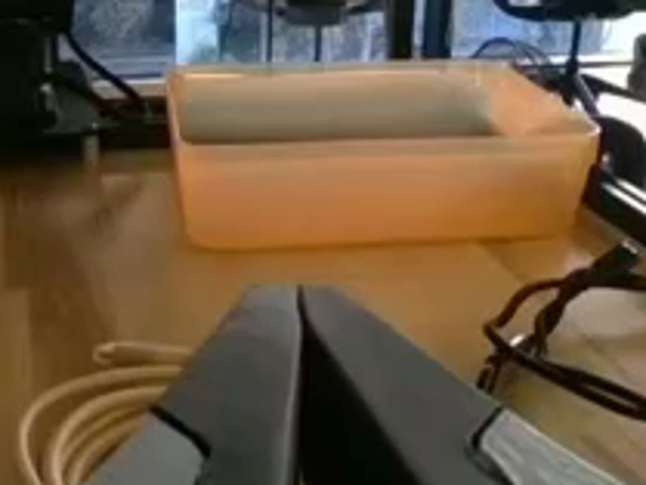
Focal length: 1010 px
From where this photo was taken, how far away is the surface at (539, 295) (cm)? Approximately 56.2 centimeters.
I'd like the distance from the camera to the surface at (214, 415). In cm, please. It's roughly 7.4 centimeters from the lens.
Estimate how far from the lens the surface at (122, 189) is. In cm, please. I'd say 66.8 centimeters.
